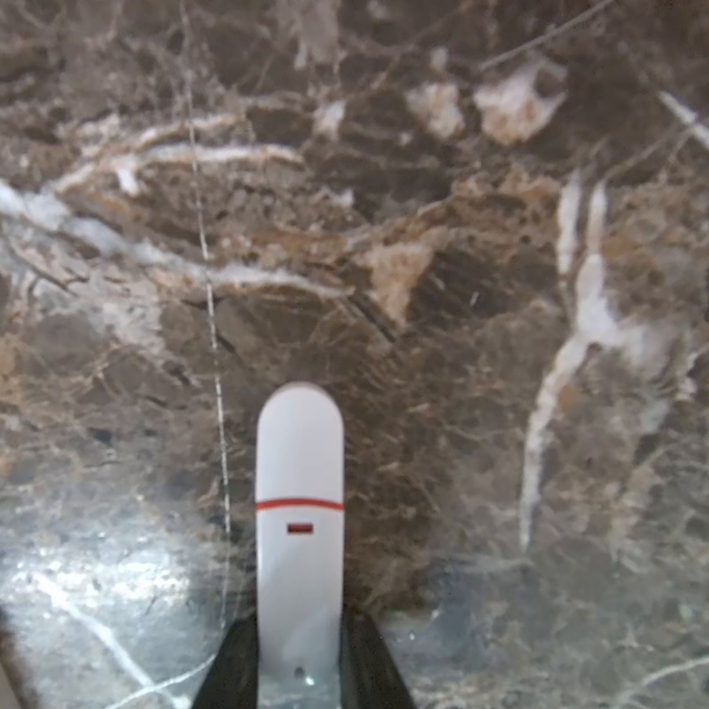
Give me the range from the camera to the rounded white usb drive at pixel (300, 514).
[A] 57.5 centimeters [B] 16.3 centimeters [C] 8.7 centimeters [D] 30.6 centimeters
C
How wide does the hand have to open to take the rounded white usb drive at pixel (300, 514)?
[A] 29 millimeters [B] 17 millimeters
B
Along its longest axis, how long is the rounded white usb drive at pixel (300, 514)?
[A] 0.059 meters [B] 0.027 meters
A
